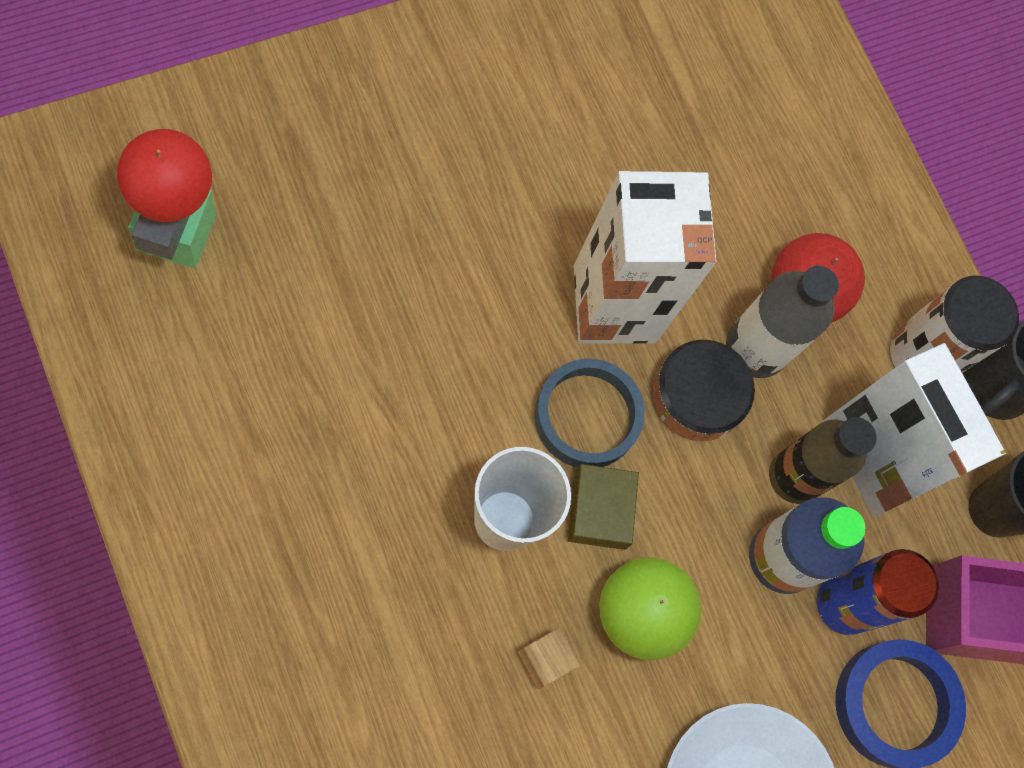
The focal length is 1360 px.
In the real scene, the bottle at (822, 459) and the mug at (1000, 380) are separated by 0.211 meters, point to point.
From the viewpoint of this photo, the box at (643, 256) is 1.020 meters away.
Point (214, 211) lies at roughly 1.184 meters from the camera.
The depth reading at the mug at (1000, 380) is 1.184 meters.
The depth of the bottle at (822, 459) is 1.088 meters.
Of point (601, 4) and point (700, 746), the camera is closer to point (700, 746).
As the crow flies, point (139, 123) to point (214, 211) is 0.112 meters.
